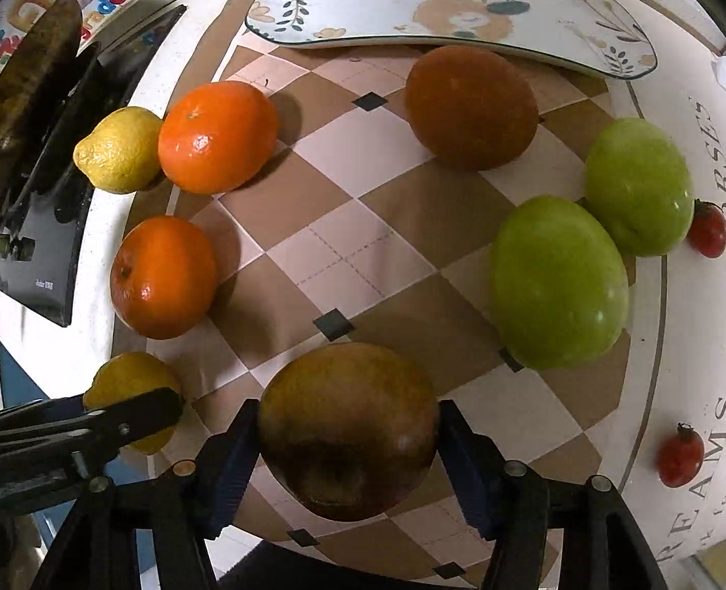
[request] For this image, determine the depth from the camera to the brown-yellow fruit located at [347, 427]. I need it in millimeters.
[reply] About 74 millimeters from the camera.
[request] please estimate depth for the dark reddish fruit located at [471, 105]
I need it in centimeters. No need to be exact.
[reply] Somewhere near 9 centimeters.
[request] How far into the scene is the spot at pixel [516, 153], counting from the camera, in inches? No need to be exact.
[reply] Its depth is about 4 inches.
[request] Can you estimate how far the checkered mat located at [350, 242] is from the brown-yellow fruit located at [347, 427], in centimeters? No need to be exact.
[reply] About 9 centimeters.
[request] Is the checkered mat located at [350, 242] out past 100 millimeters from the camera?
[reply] yes
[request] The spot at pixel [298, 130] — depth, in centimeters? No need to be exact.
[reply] Estimated at 16 centimeters.
